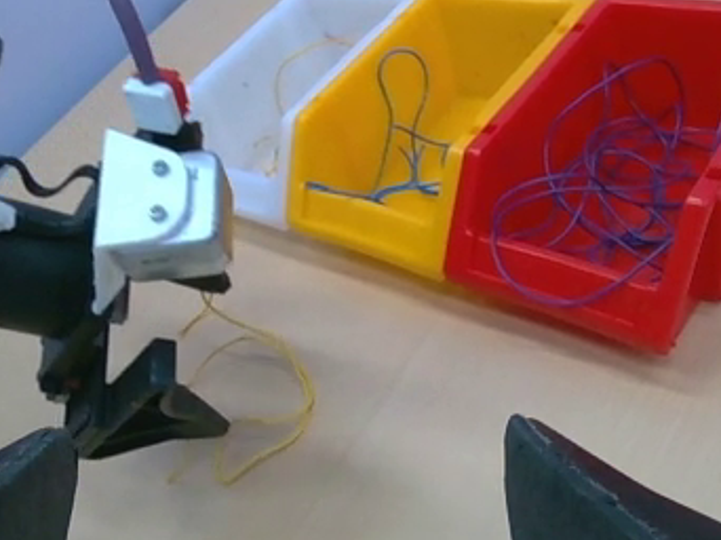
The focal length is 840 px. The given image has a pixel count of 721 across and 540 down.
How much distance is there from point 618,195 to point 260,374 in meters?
0.219

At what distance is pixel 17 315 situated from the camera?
0.330 meters

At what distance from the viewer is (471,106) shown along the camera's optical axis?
1.884 feet

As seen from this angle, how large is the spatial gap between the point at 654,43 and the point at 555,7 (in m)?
0.061

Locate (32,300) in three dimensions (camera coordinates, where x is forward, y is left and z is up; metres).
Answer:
(0.328, 0.132, -0.012)

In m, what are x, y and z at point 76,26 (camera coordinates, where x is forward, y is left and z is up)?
(0.861, 0.292, 0.250)

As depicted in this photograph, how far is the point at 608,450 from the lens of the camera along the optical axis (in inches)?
14.33

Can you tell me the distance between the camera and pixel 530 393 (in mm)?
399

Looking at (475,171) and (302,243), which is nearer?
(475,171)

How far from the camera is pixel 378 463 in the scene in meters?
0.398

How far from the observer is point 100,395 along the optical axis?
1.178ft

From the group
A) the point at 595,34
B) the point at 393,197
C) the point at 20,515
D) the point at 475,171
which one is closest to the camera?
the point at 20,515

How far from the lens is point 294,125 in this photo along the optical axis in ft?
1.607

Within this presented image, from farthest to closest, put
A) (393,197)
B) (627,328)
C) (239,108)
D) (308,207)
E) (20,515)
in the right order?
(239,108), (393,197), (308,207), (627,328), (20,515)

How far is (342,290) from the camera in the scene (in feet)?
1.625

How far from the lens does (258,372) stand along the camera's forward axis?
46.9 centimetres

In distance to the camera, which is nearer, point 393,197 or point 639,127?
point 639,127

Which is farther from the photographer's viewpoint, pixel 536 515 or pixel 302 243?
pixel 302 243

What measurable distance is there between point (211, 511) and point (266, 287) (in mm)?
156

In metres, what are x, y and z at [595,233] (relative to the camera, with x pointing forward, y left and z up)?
(0.444, -0.122, 0.018)

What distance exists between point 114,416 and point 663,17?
13.40 inches

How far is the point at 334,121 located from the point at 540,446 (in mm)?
394

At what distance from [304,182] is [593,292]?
0.623ft
